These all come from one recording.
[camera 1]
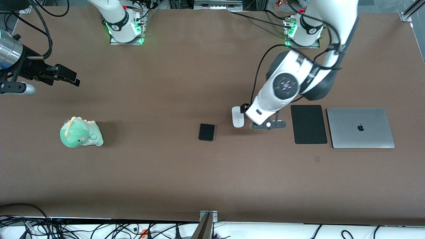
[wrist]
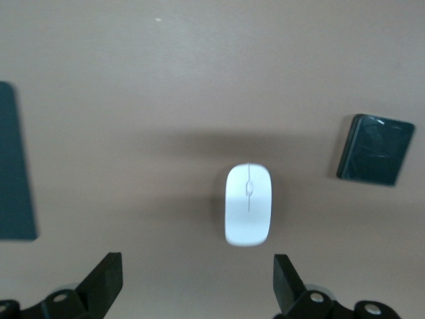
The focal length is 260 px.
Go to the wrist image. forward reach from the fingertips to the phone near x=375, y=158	16.4cm
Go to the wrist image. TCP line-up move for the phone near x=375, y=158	21.4cm to the right and 5.3cm up
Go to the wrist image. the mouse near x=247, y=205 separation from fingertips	17.5cm
